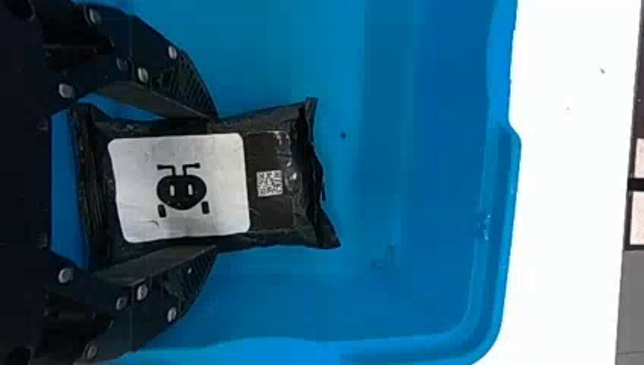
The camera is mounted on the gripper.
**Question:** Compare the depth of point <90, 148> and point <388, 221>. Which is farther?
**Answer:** Point <388, 221> is the more distant one.

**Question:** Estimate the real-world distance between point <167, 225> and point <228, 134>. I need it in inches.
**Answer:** About 2.3 inches apart.

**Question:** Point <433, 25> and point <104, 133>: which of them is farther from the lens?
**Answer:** point <433, 25>

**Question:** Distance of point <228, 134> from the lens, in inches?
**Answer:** About 6.4 inches.

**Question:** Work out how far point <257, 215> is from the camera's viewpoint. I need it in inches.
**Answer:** It's about 6.8 inches away.

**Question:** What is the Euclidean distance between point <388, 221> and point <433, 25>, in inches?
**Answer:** About 5.1 inches.

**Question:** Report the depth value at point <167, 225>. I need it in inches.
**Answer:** Roughly 6.7 inches from the viewpoint.

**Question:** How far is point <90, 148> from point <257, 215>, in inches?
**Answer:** The distance is about 4.0 inches.

